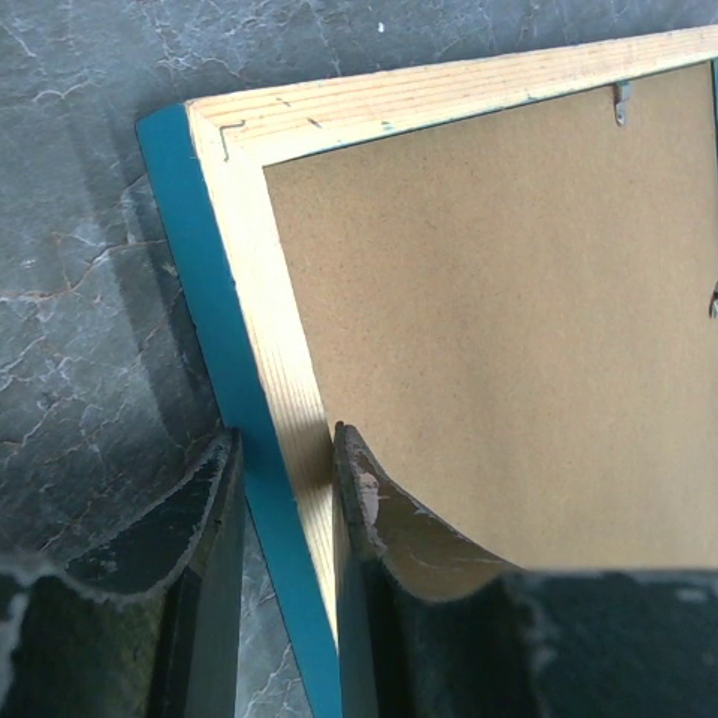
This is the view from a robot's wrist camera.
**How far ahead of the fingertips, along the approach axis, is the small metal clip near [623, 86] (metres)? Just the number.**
0.161

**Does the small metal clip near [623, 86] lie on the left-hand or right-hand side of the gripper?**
right

